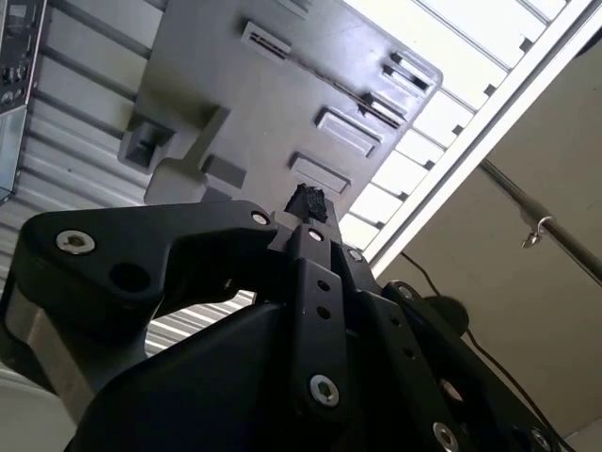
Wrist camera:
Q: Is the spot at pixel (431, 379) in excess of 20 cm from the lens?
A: no
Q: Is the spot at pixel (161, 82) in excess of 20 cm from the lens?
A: yes
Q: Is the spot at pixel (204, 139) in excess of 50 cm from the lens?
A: no
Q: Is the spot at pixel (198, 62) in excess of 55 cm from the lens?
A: no
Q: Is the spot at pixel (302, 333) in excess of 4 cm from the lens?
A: yes
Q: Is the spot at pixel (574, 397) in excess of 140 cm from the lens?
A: yes
